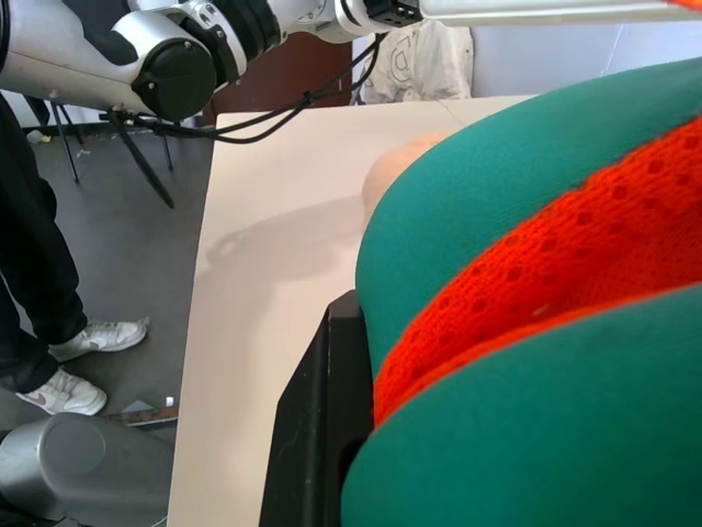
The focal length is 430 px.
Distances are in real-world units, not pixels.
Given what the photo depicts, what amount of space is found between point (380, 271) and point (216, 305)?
306mm

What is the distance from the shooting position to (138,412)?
0.971 meters

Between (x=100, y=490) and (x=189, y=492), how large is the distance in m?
0.171

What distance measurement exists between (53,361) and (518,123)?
3.787 ft

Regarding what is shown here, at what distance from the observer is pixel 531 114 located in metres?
0.069

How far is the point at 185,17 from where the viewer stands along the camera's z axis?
0.298 meters

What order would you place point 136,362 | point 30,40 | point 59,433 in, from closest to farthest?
point 30,40 → point 59,433 → point 136,362

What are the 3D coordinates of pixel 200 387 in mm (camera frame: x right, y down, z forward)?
(-101, 87, 301)

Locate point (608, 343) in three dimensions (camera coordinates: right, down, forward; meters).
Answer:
(0.031, 0.009, 0.050)

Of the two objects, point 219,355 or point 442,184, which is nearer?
point 442,184

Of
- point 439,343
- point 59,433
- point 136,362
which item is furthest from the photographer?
point 136,362

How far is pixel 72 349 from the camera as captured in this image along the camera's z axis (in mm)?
1068

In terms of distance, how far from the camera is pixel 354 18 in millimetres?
333

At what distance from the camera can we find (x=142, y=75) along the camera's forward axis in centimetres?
28.3

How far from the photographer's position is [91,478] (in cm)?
35.5

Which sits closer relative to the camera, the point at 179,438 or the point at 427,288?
the point at 427,288

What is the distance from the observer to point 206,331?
33.6 centimetres

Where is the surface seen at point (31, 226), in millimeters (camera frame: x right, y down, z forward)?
(-631, -73, 862)

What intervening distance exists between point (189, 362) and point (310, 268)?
12.9cm

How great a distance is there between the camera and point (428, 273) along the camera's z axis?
6.4 centimetres

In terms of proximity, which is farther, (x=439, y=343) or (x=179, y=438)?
(x=179, y=438)

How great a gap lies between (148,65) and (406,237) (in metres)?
0.282
